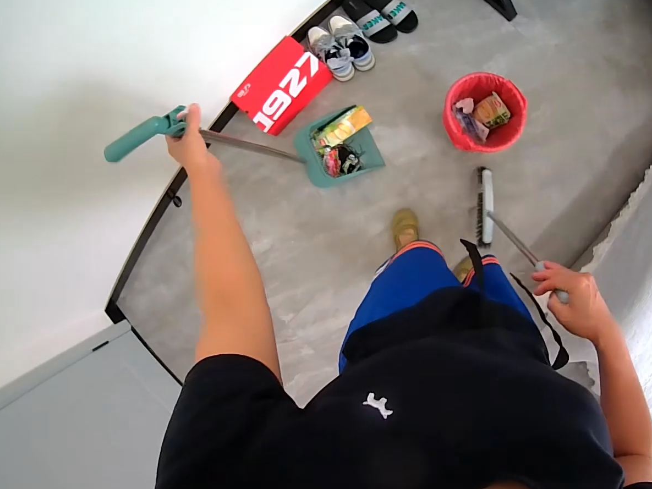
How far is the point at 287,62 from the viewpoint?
115.0cm

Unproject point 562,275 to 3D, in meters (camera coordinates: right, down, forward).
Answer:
(0.307, 0.041, 0.360)

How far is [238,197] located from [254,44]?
65.4cm

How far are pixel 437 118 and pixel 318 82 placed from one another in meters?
0.473

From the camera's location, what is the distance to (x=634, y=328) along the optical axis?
0.654 metres

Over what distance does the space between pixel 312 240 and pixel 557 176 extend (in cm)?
104.3

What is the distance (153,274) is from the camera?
1.541m

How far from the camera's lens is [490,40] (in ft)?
3.422

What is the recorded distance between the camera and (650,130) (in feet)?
3.002

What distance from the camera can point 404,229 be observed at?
4.094 feet

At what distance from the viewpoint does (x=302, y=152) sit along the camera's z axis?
3.856 feet

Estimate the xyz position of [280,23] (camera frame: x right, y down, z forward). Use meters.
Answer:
(-0.216, -0.892, 1.148)

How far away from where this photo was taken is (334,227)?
1333 mm

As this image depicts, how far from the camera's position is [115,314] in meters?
1.661

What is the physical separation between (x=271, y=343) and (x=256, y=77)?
3.785 feet

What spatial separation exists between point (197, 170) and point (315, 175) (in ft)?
2.768

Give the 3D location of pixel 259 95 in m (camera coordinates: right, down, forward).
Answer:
(-0.273, -0.573, 1.199)
